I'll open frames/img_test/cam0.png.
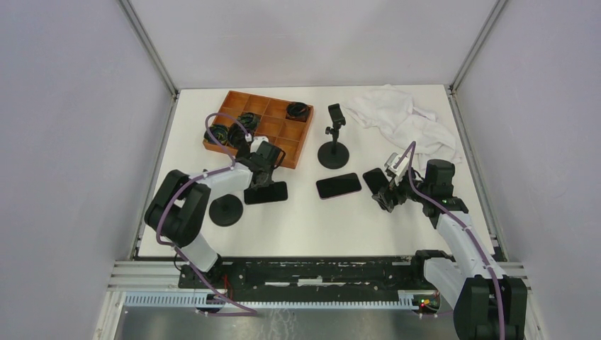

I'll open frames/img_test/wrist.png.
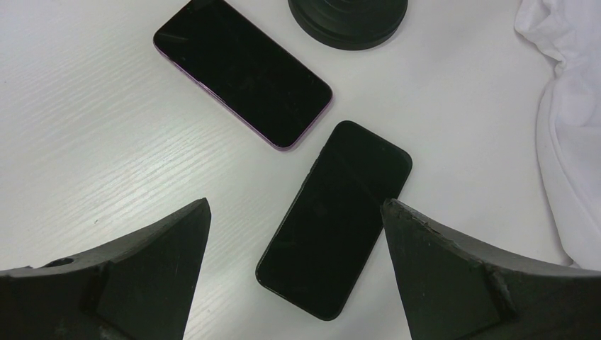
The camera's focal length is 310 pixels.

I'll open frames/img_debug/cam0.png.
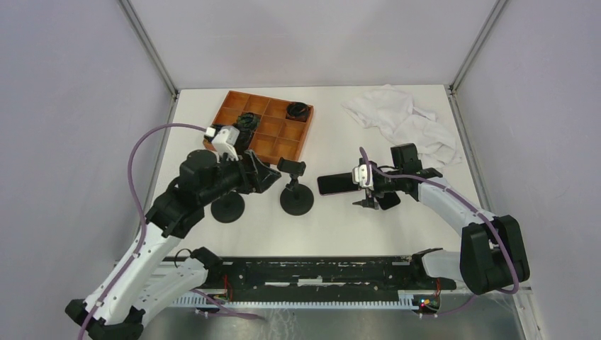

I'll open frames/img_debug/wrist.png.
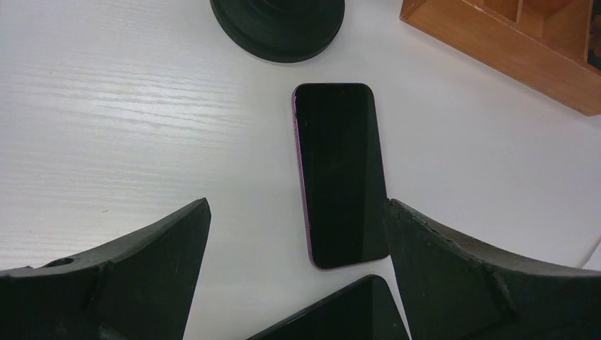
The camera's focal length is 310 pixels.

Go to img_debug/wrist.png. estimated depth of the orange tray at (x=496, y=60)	12.0 inches
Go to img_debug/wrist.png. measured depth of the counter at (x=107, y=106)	8.3 inches
